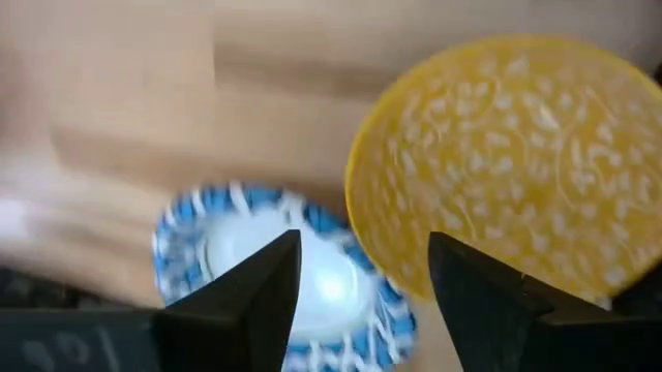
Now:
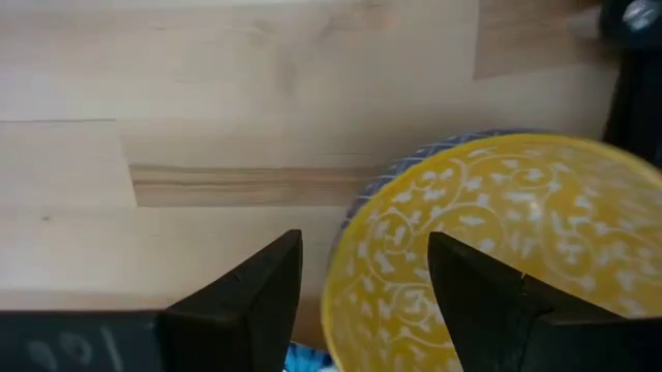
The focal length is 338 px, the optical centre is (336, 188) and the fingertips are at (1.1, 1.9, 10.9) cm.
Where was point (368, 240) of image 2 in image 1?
[397, 138]
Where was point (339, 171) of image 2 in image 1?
[387, 72]
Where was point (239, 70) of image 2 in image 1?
out of view
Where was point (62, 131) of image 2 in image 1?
[166, 8]
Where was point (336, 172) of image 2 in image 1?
[384, 73]
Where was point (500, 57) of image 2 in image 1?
out of view
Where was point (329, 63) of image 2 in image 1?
out of view
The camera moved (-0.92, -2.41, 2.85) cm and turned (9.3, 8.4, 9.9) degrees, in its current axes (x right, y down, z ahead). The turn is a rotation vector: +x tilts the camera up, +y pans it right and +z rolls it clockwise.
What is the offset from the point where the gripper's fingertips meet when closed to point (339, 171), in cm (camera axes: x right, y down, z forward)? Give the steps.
Same point in image 1: (387, 72)
Lens distortion: small
Without the rotation = (387, 72) rotated by (-9.3, -8.4, -9.9) degrees = (321, 129)
Parallax in y = 129 − 171 = -42 px
Pixels from centre = 129 − 188 = -59 px
Depth = (focal length × move down − pixels from centre × move ahead) / parallax = (338 × (-2.41) − (-59) × 2.85) / (-42) = (-814.58 − (-168.15)) / (-42) = -646.43 / (-42) = 15.4 cm
Right of the camera = (x − centre x) × depth / focal length = (339 − 336) × 15.4 / 338 = 0.1 cm
Down from the camera = (y − centre y) × depth / focal length = (171 − 188) × 15.4 / 338 = -0.8 cm
Offset = (right, down, depth) − fingertips = (0.1, -0.8, 15.4) − (1.1, 1.9, 10.9) = (-1.0, -2.7, 4.5) cm
Would the fingertips close on that exact spot? no
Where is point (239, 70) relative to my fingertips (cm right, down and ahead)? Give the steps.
Same point in image 1: out of view, so can't triangulate
Depth by eye ≈ 14.0 cm
Right of the camera = (x − centre x) × depth / focal length = (239 − 336) × 14.0 / 338 = -4.0 cm
Down from the camera = (y − centre y) × depth / focal length = (70 − 188) × 14.0 / 338 = -4.9 cm
Offset = (right, down, depth) − fingertips = (-4.0, -4.9, 14.0) − (1.1, 1.9, 10.9) = (-5.1, -6.8, 3.1) cm
Would the fingertips close on that exact spot? no
